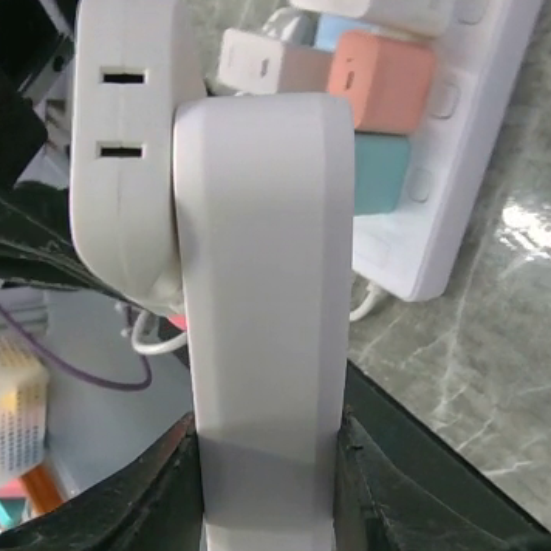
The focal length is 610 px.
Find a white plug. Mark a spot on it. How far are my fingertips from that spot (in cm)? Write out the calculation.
Where the fingertips would meet: at (270, 423), depth ≈ 14.9 cm
White plug: at (415, 6), depth ≈ 26.4 cm
Ahead = object depth − fingertip depth = 26.4 − 14.9 = 11.5 cm
Right of the fingertips ≈ 6.0 cm
Down from the fingertips ≈ -16.8 cm
Straight-line distance = √(ahead² + right² + down²) = √(11.5² + 6.0² + (-16.8)²) = 21.2 cm
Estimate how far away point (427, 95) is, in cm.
29.6
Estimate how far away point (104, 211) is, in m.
0.103
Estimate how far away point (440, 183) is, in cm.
30.1
